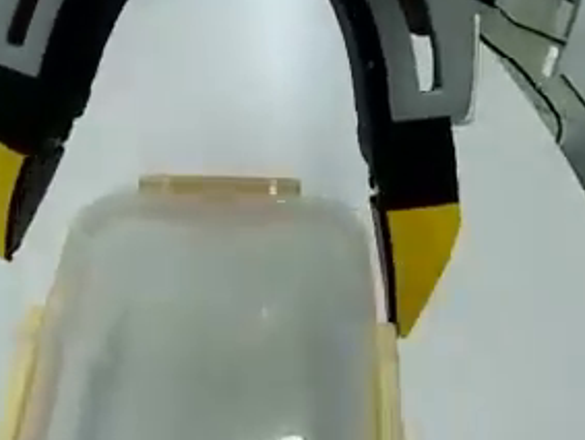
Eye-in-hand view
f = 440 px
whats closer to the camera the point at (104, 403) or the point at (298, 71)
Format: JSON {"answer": "point at (104, 403)"}
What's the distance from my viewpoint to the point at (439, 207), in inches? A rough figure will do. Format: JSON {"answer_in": 4}
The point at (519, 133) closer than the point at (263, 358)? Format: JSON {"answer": false}
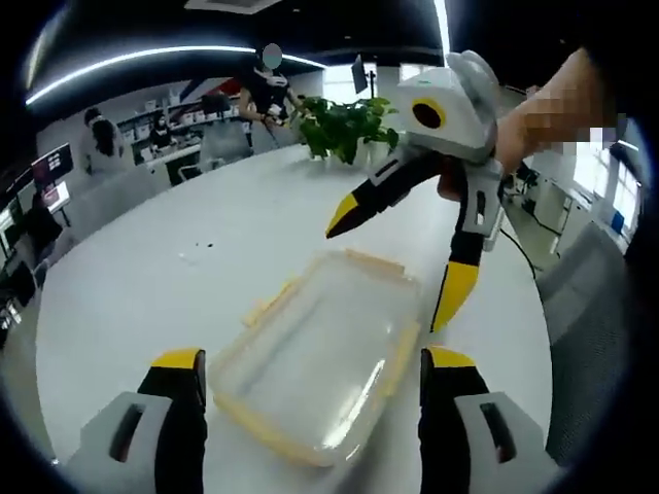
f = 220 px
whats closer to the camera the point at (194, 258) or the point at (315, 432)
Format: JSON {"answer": "point at (315, 432)"}
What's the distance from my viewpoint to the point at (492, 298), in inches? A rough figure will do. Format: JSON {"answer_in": 9}
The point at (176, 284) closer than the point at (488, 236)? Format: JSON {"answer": false}
